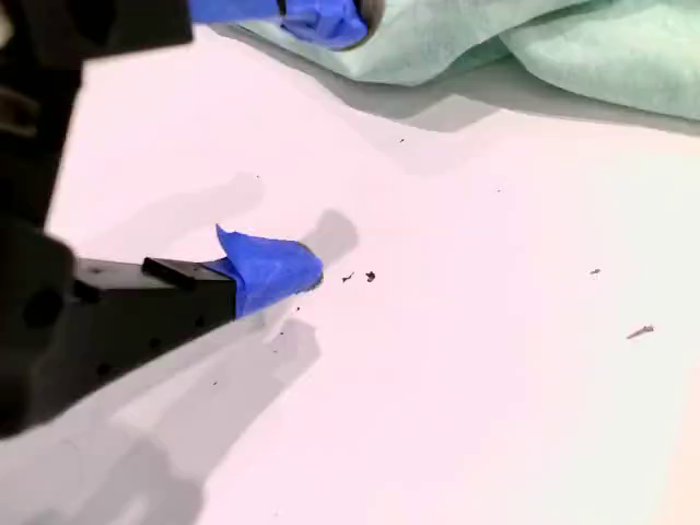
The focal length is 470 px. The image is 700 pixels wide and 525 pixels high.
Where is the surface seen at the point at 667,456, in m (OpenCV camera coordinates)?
(0.081, 0.062, 0.134)

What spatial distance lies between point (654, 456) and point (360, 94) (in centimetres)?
17.5

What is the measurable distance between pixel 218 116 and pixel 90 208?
6.3 centimetres

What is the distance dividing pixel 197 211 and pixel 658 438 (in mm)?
168

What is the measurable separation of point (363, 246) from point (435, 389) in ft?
0.192

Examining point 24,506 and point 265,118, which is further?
point 265,118

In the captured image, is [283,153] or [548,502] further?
[283,153]

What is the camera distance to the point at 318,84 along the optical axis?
0.675 feet

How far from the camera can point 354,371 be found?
0.146 meters

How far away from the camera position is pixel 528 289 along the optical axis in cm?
15.8

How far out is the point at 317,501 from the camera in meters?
0.130

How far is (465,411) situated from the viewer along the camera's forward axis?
140 millimetres

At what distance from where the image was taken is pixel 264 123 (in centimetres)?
19.4

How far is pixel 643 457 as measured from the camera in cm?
13.4

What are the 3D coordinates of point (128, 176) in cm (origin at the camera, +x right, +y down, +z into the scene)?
(-9.4, -3.2, 18.3)

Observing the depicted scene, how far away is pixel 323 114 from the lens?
0.647 ft

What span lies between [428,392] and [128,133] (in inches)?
6.30

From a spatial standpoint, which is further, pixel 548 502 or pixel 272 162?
pixel 272 162

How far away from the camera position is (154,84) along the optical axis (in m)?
0.205

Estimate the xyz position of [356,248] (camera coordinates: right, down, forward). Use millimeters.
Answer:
(-7, -2, 167)

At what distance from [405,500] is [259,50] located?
0.669ft
